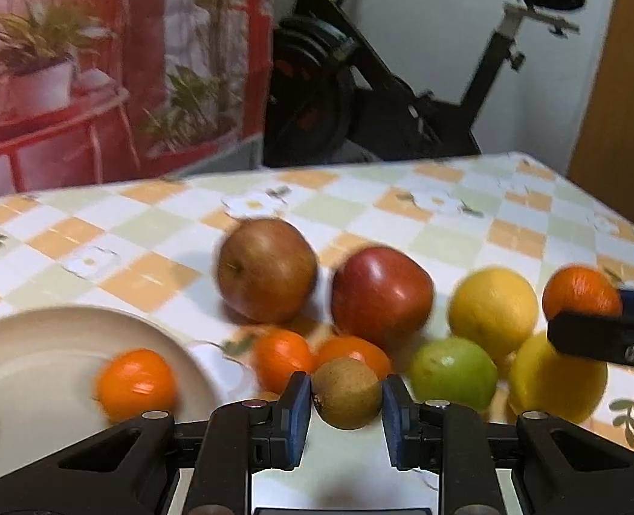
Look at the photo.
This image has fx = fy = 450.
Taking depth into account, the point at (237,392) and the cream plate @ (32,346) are 5.0 in apart.
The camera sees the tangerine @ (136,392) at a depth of 7.5 in.
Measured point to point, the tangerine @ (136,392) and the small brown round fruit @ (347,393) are 4.3 in apart.
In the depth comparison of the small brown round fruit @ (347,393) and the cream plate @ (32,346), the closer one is the small brown round fruit.
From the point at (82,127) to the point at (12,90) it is 7.5 in.
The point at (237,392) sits 9.2 in from the camera.
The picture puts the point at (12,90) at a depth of 24.8 in.
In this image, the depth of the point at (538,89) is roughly 48.0 in.
